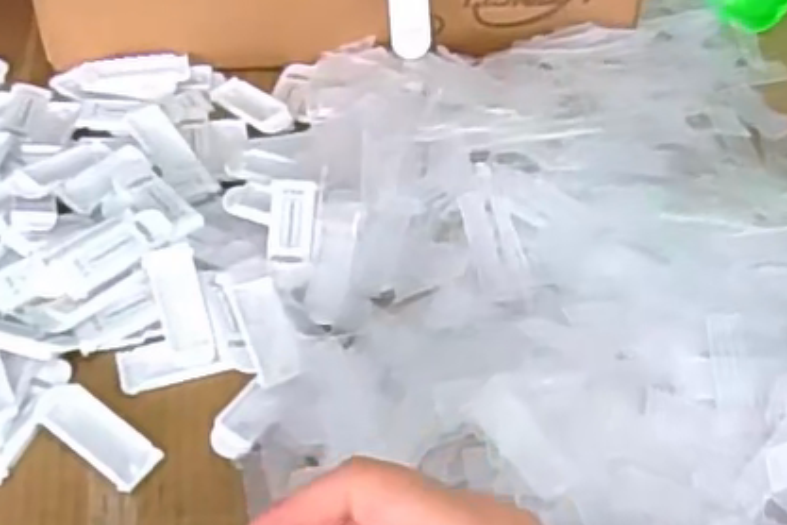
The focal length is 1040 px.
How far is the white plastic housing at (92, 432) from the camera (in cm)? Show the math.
Endpoints: (46, 391), (147, 477)
Real span ≈ 5.5 cm
Span in pixels = √((147 − 46)² + (477 − 391)²) = 133 px
Distance = focal length × real span / span in pixels = 1040 × 5.5 / 133 = 43.0 cm
